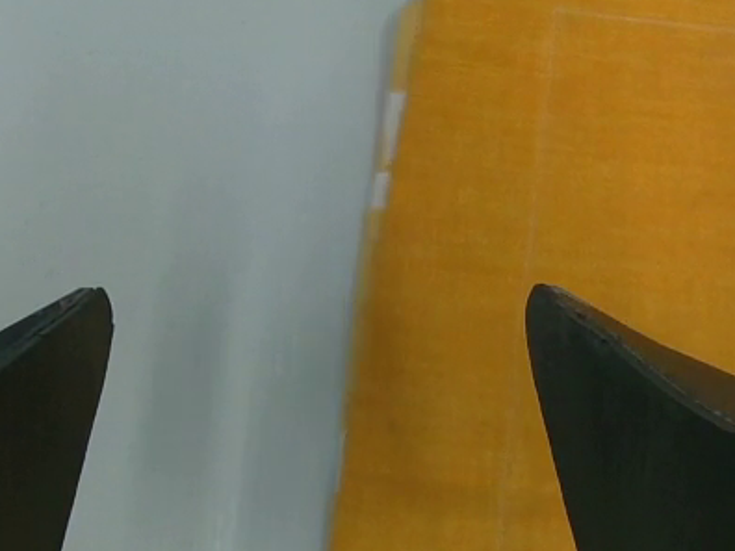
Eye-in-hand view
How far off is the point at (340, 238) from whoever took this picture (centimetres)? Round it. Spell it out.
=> Twenty-four centimetres.
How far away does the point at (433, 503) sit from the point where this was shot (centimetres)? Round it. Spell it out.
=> Twenty-two centimetres.
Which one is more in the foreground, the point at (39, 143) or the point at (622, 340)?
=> The point at (622, 340).
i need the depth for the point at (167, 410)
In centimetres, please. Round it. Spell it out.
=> Twenty-four centimetres.
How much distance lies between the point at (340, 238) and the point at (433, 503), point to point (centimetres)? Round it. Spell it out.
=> Nine centimetres.
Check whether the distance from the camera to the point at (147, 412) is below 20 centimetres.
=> No.
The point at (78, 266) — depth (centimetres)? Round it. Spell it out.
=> Twenty-five centimetres.
